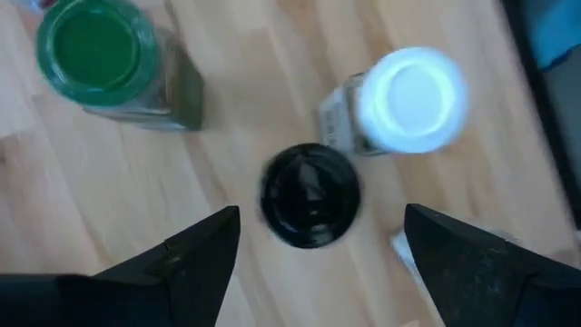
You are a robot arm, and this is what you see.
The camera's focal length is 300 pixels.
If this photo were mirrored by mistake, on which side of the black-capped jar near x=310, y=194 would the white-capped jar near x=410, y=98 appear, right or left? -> Left
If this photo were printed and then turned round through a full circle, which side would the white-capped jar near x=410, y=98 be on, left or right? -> Right
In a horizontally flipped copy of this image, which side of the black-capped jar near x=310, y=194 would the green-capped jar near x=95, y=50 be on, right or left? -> Right
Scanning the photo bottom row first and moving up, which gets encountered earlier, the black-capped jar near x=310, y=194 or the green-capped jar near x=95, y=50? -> The black-capped jar
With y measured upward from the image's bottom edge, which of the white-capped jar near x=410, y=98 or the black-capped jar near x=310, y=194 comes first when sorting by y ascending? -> The black-capped jar
